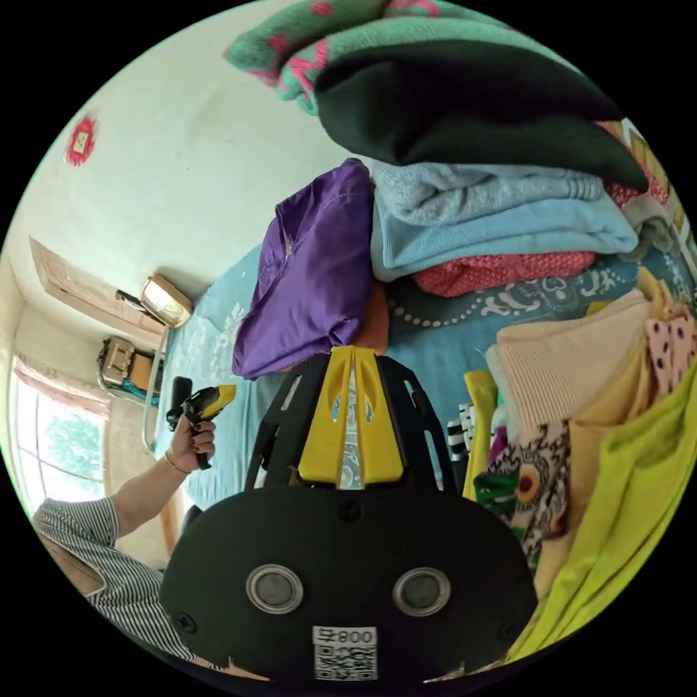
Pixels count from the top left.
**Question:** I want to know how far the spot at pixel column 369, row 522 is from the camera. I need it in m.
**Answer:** about 0.042 meters

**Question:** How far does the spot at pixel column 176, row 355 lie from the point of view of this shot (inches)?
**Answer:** about 41.1 inches

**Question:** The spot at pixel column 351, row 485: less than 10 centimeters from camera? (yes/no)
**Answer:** no

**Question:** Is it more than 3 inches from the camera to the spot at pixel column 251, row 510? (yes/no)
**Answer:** no

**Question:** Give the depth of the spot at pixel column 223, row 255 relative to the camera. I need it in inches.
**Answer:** about 32.0 inches

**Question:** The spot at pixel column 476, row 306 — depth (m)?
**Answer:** about 0.259 meters

